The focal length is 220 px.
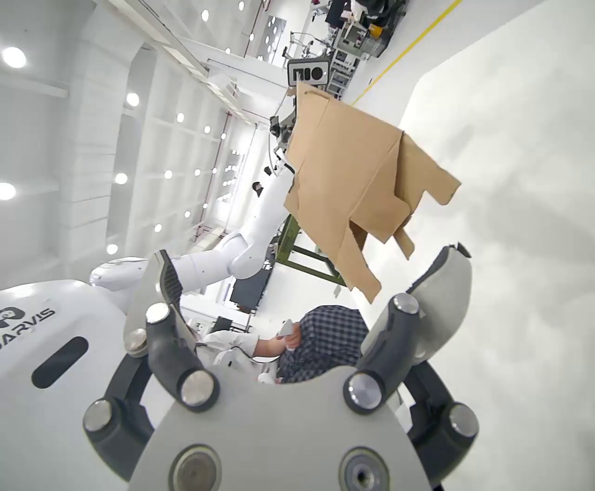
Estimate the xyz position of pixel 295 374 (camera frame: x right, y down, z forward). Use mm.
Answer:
(19, 513, 785)

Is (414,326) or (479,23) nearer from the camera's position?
(414,326)

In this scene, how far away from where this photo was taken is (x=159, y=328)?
0.07 m

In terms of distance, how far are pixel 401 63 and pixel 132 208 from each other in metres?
5.18

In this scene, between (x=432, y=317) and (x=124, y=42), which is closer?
(x=432, y=317)

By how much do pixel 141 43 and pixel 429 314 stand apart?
5.90 m

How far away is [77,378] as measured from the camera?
9.11 inches

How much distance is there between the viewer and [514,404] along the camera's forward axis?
0.17 m

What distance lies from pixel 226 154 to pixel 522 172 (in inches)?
282.78

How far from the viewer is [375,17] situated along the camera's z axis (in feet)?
8.30

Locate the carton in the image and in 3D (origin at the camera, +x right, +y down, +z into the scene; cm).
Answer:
(358,182), at (5.7, -4.3, 18.8)

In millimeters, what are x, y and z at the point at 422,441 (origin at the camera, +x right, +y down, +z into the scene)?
(40, 63, 60)

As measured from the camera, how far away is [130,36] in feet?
11.93

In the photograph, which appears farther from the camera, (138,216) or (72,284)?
(138,216)

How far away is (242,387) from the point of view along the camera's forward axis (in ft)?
0.19

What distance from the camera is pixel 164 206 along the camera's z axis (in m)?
5.39

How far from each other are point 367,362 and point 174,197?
6393 mm

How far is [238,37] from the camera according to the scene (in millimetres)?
5503
